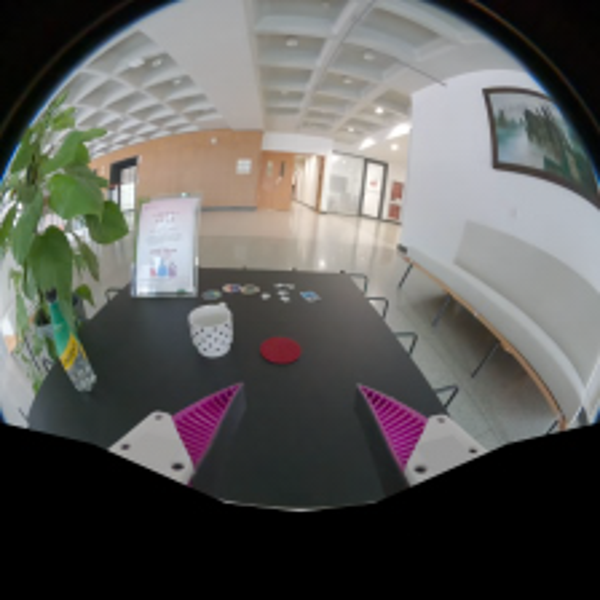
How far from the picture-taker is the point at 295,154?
263.38 inches

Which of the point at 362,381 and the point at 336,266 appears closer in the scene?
the point at 362,381

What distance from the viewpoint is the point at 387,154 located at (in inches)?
241.99

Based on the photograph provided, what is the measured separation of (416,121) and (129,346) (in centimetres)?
422.6

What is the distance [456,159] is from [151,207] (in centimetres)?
300.8

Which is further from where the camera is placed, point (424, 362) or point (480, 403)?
point (424, 362)

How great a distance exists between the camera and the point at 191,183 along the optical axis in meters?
6.333

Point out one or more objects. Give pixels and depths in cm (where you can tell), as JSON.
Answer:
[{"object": "white bench", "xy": [523, 295]}, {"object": "table", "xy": [148, 403], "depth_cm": 31.1}]

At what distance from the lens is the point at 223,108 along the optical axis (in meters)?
3.754

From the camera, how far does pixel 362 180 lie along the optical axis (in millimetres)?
6835

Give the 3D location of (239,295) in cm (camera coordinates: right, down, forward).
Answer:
(-19.0, -1.1, 72.1)

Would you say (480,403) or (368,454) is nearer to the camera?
(368,454)

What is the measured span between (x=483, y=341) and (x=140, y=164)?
9.484 meters

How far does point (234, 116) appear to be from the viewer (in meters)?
4.425

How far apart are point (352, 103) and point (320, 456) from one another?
5824 millimetres

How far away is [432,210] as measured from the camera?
2587mm

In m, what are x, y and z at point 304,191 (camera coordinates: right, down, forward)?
(0.123, -3.609, 7.273)

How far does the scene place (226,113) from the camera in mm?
4172
